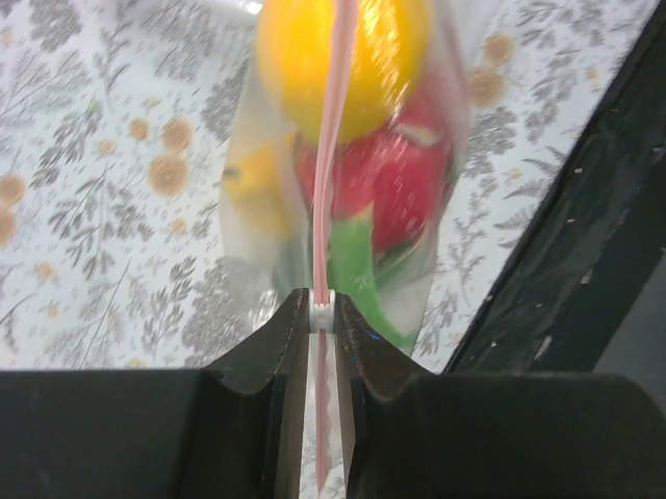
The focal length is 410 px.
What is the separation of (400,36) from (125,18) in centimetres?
37.8

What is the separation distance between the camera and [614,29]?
405 mm

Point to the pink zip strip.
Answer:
(324, 156)

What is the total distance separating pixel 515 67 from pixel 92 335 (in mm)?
502

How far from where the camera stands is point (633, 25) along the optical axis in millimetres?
405

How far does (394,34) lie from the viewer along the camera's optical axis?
0.148m

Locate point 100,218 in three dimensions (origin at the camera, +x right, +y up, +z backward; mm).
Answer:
(-224, 34, -405)

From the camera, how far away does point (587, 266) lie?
40.4 cm

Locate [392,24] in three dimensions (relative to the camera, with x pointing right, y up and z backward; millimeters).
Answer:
(25, 83, -147)

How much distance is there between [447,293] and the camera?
0.404 m

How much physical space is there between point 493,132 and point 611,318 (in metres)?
0.221

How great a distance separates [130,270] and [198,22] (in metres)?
0.257

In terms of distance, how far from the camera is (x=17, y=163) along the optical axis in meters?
0.405

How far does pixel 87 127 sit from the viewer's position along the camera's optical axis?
0.405 metres

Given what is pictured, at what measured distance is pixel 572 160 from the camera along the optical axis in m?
0.405
